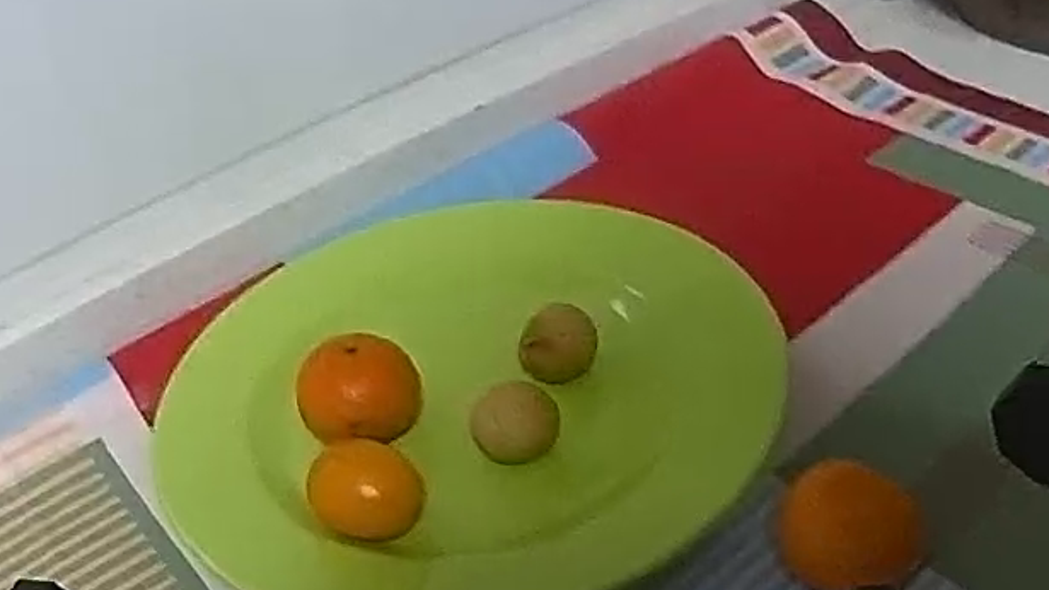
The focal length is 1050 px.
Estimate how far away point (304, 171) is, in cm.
44.1
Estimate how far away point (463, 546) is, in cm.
30.8
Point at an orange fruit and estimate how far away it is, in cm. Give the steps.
Location: (355, 391)
Opposite edges: (295, 387), (420, 387)
Size in the image = 420 - 295 = 125 px
True size ≈ 4.1 cm
Distance = focal length × true size / size in the image = 1050 × 4.1 / 125 = 34.4 cm
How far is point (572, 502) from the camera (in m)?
0.315
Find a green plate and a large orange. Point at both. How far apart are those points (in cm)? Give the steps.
Green plate: at (678, 406), depth ≈ 33.4 cm
Large orange: at (364, 491), depth ≈ 30.4 cm
Offset in the image plane ≈ 10.1 cm
Depth offset = 33.4 - 30.4 = 3.0 cm
Total distance = √(offset in the image plane² + depth offset²) = √(10.1² + 3.0²) = 10.5 cm
